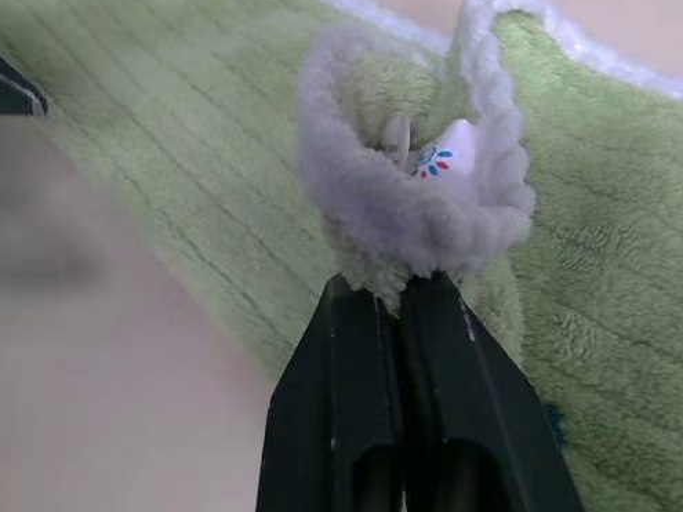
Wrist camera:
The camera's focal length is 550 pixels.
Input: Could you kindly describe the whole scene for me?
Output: A soft green cloth with ribbed lines and a pale lavender-white trim lies across a plain, light surface. Dark gripper jaws reach in from the bottom and hold a bunched-up part of its edge, where a small white tag with blue and red marks can be seen. Another dark, pointed object is partly visible at the left edge.
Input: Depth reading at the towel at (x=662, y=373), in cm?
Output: 9.4
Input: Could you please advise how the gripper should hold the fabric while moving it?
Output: Pinch its edge firmly and lift slowly.
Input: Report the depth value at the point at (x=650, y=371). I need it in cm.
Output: 9.4
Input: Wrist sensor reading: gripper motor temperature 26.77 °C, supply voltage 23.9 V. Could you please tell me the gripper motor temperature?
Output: 26.77 °C
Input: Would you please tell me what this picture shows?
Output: A black gripper is pinching the edge of a soft green cloth with a pale, fluffy border.
